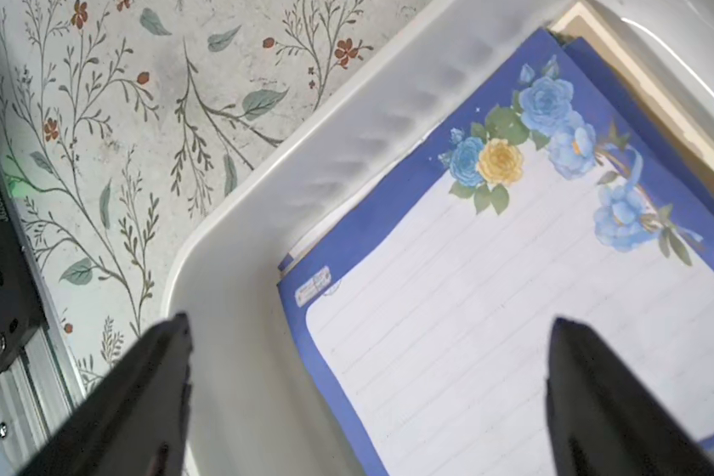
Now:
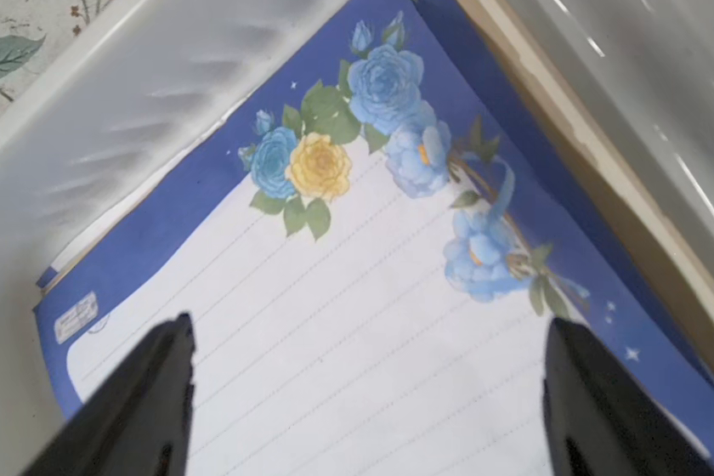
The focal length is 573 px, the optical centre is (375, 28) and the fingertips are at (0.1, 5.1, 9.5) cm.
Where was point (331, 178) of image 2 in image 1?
[509, 169]
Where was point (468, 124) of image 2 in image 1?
[607, 125]
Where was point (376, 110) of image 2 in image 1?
[540, 120]
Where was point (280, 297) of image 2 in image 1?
[471, 259]
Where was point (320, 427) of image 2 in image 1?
[500, 363]
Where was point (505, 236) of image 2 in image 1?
[638, 201]
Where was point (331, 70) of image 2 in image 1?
[505, 96]
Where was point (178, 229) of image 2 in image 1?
[394, 214]
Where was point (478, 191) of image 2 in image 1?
[616, 171]
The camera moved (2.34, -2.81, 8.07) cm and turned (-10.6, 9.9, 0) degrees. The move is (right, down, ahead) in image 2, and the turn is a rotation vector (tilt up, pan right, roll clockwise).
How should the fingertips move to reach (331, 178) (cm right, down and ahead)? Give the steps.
Same point in image 1: (509, 169)
Lens distortion: small
Without the rotation = (509, 169) rotated by (10.6, -9.9, 0) degrees = (405, 58)
Disparity in y = 58 - 178 = -120 px
Pixels from centre = 58 - 28 = 30 px
Depth = (focal length · move down - pixels from centre · move ahead) / disparity = (573 · (-2.81) - 30 · 8.07) / (-120) = (-1610.13 - 242.1) / (-120) = -1852.23 / (-120) = 15.4 cm
Right of the camera ≈ -1.2 cm
Down from the camera ≈ 3.7 cm
Offset = (right, down, depth) - fingertips = (-1.2, 3.7, 15.4) - (0.1, 5.1, 9.5) = (-1.3, -1.4, 5.9) cm
Between the fingers? no
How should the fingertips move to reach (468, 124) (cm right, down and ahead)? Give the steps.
Same point in image 1: (607, 125)
Lens distortion: small
Without the rotation = (607, 125) rotated by (10.6, -9.9, 0) degrees = (496, 16)
Disparity in y = 16 - 124 = -108 px
Pixels from centre = 16 - 28 = -12 px
Depth = (focal length · move down - pixels from centre · move ahead) / disparity = (573 · (-2.81) - (-12) · 8.07) / (-108) = (-1610.13 - (-96.84)) / (-108) = -1513.29 / (-108) = 14.0 cm
Right of the camera = (x - centre x) · depth / focal length = (468 - 375) · 14.0 / 573 = 2.3 cm
Down from the camera = (y - centre y) · depth / focal length = (124 - 28) · 14.0 / 573 = 2.3 cm
Offset = (right, down, depth) - fingertips = (2.3, 2.3, 14.0) - (0.1, 5.1, 9.5) = (2.2, -2.8, 4.5) cm
Between the fingers? no
